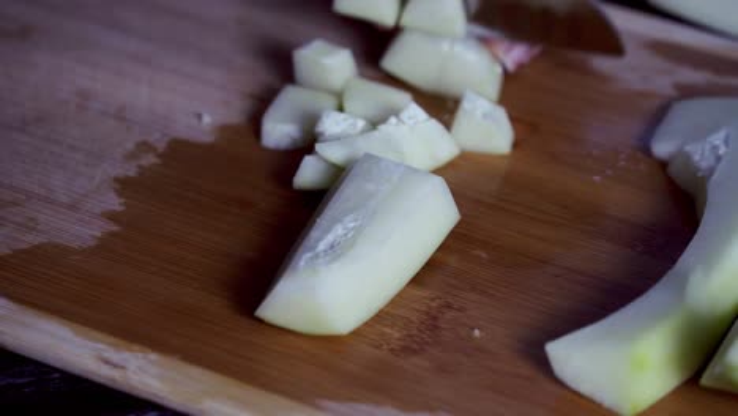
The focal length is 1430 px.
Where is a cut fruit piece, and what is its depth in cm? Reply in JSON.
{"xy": [360, 248], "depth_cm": 41.9}
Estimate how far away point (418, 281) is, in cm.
44.1
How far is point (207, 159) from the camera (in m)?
0.484
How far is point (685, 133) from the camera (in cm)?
50.0
